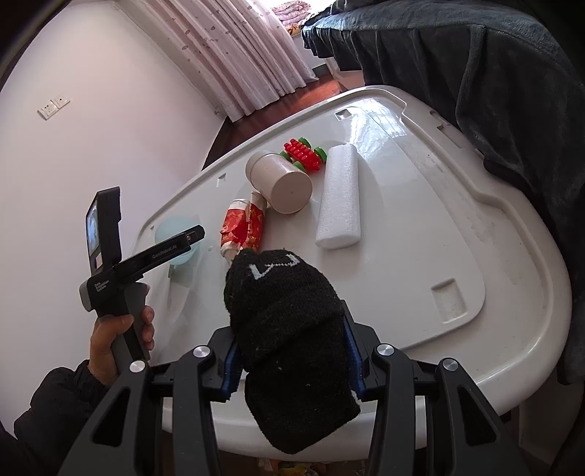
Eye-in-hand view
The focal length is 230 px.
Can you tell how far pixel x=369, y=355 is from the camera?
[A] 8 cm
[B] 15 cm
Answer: [A]
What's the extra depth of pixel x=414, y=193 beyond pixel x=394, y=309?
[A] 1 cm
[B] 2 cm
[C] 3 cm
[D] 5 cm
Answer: [C]
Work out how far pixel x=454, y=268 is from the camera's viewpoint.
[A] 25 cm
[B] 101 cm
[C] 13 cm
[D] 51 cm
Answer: [C]
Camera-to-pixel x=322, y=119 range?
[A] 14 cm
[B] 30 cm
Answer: [B]
